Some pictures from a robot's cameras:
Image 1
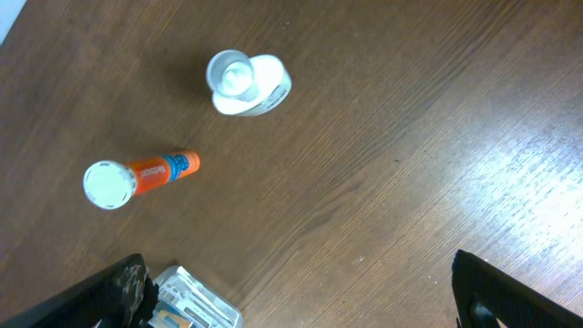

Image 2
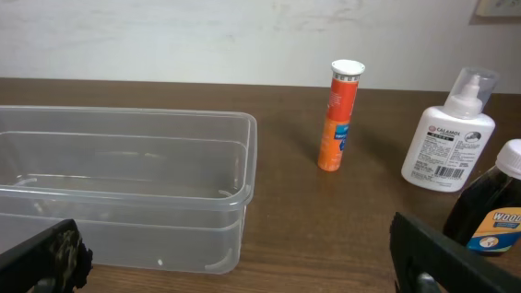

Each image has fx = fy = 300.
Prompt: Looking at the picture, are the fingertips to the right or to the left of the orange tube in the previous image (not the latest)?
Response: right

